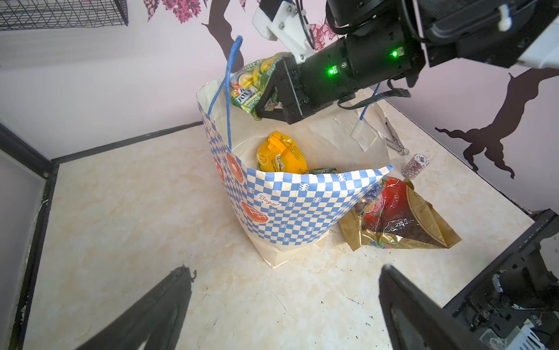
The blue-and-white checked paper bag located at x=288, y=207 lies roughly 181 millimetres from the fingertips.
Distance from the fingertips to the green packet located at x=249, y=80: 277 millimetres.
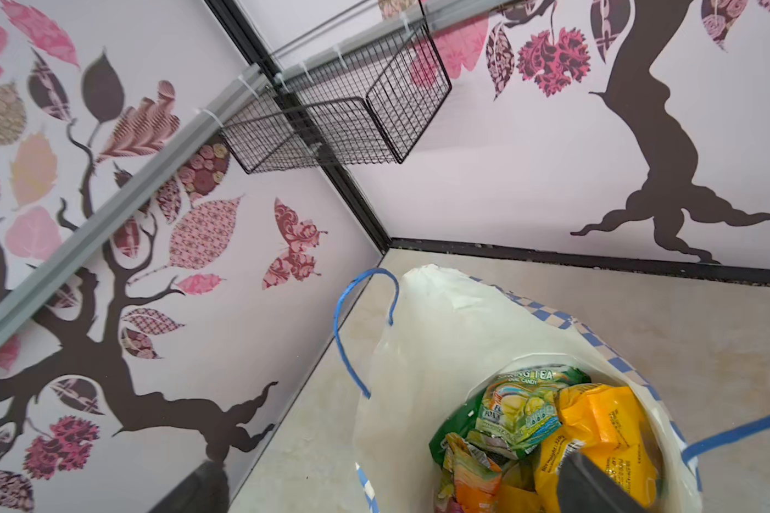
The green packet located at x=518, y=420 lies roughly 401 millimetres from the fingertips.
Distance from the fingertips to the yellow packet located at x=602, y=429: 352 millimetres.
